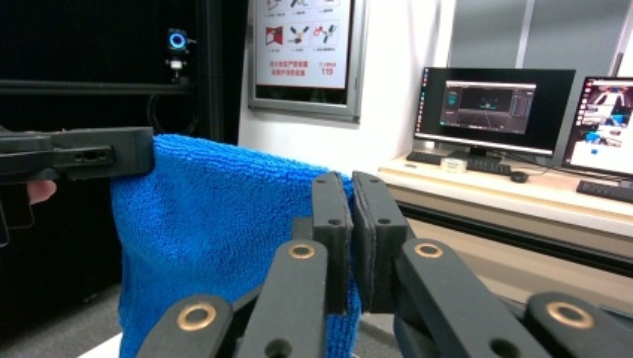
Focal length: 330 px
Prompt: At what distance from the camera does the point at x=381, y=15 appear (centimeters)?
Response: 127 cm

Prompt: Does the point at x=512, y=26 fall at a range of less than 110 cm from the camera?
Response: Nope

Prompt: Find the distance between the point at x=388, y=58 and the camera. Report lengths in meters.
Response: 1.37 m

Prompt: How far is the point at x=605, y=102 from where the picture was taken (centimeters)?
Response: 121 cm

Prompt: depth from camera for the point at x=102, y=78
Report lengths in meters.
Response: 1.19 m

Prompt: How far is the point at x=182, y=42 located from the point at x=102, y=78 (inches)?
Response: 13 in

